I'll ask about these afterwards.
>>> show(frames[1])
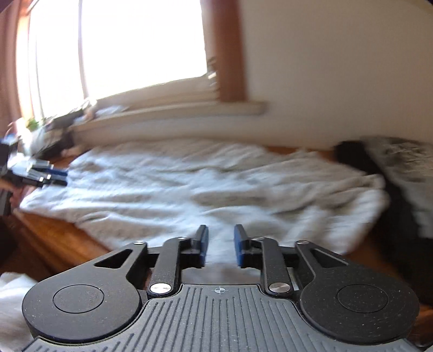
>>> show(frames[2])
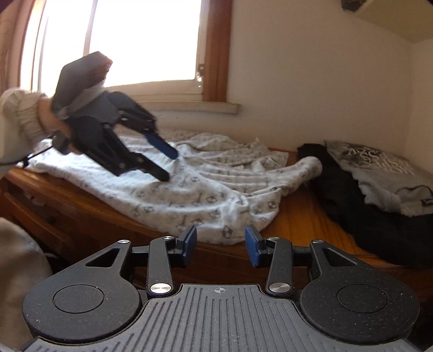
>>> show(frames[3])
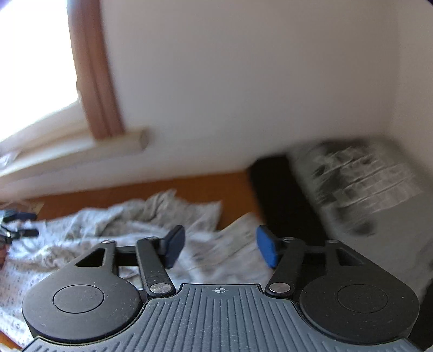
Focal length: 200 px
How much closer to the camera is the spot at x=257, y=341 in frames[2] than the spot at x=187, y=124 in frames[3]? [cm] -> 30.3 cm
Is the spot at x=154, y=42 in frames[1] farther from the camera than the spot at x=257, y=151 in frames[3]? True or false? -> True
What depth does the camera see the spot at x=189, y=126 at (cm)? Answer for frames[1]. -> Around 51.9 cm
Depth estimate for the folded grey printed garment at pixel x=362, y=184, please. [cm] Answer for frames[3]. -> Around 26.9 cm
